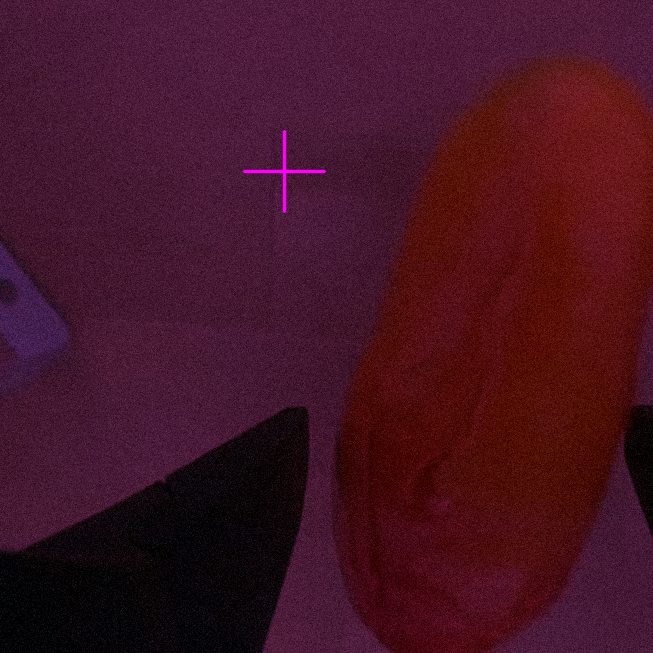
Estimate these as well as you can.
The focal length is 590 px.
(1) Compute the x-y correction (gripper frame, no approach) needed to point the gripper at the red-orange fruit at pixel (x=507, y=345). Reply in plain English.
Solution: I'd say 0.5 cm to the right and 2.0 cm up.
